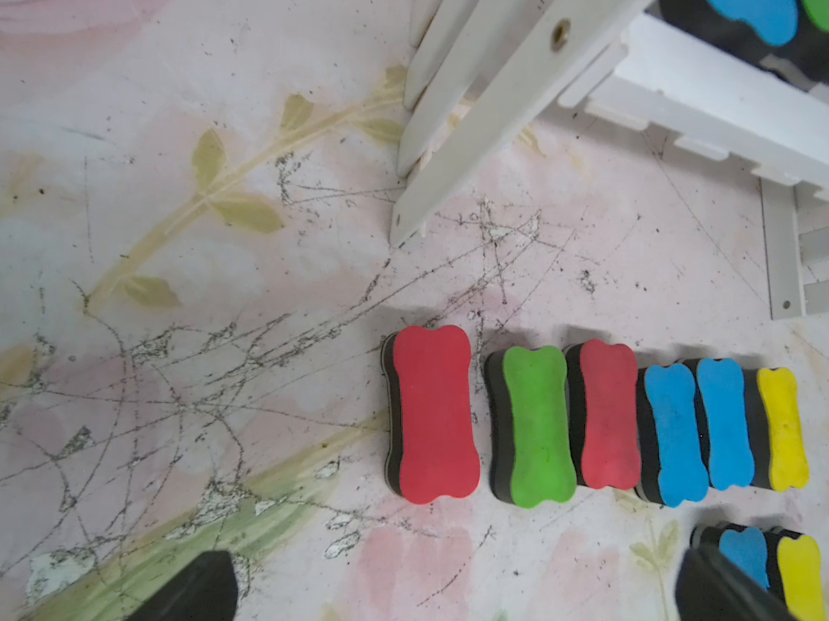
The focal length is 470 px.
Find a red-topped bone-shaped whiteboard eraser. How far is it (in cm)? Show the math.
Pixel: (426, 357)
Opposite edges: (392, 416), (470, 413)
Size in pixels = sqrt((470 - 392)^2 + (416 - 413)^2) = 78 px
True size: about 3.5 cm
Distance = focal length * true size / size in pixels = 470 * 3.5 / 78 = 21.1 cm
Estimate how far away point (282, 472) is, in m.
0.20
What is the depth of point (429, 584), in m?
0.21
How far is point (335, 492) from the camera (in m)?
0.20
